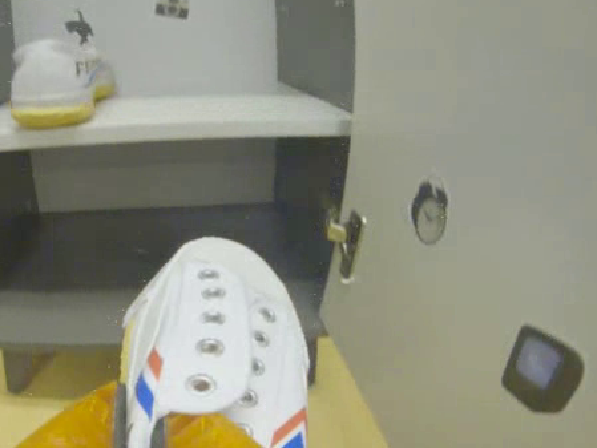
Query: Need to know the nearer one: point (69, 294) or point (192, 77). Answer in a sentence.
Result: It looks like point (69, 294) is nearer.
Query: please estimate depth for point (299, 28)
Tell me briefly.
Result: 0.443 metres from the camera.
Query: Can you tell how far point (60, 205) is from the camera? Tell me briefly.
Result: 0.512 metres or so.
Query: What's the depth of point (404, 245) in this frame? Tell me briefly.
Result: Around 0.296 metres.
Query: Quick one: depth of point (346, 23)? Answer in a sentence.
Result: It's 0.330 metres away.
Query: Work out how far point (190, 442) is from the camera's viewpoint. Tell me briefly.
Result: 0.106 metres.
